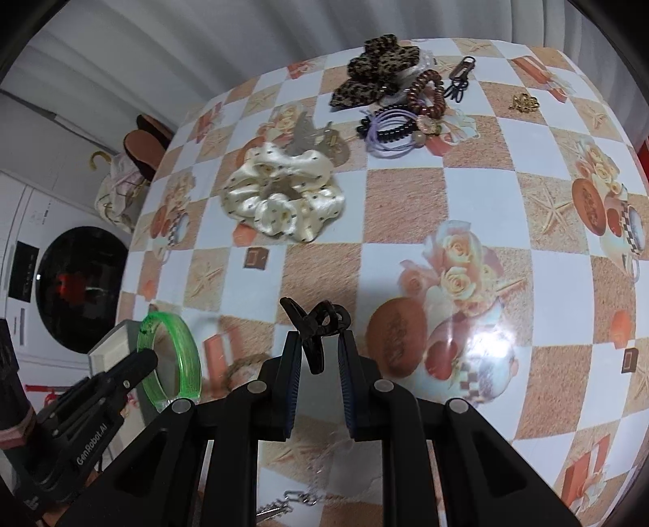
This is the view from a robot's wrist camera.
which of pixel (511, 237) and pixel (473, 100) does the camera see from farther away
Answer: pixel (473, 100)
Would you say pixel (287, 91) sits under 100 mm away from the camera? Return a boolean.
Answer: false
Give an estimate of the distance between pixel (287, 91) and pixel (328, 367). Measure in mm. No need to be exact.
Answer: 343
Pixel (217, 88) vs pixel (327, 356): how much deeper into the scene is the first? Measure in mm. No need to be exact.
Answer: 317
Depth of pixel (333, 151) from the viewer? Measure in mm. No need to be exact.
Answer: 194
